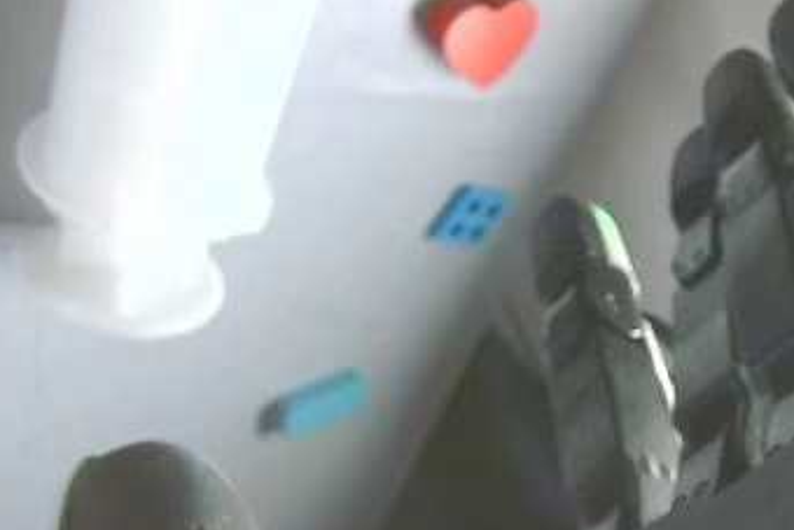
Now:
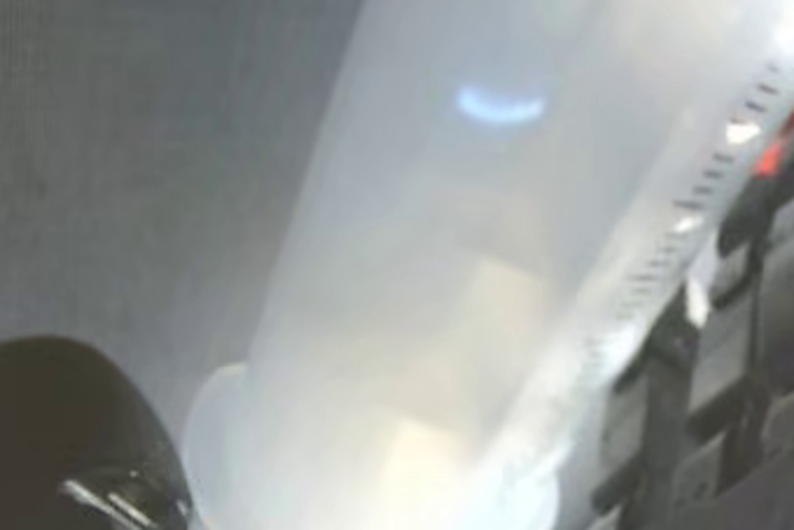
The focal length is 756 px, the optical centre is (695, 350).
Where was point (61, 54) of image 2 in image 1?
out of view
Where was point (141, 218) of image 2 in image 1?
out of view
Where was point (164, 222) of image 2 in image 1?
[2, 4]
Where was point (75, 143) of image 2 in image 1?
out of view
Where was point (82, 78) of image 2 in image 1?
out of view
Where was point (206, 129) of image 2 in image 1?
out of view
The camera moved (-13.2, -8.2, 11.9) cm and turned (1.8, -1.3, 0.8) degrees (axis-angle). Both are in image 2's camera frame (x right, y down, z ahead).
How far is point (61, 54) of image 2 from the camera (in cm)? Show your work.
Same point in image 1: out of view, so can't triangulate
Depth: about 10.7 cm
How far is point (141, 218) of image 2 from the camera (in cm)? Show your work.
Same point in image 1: out of view, so can't triangulate
Depth: about 13.3 cm
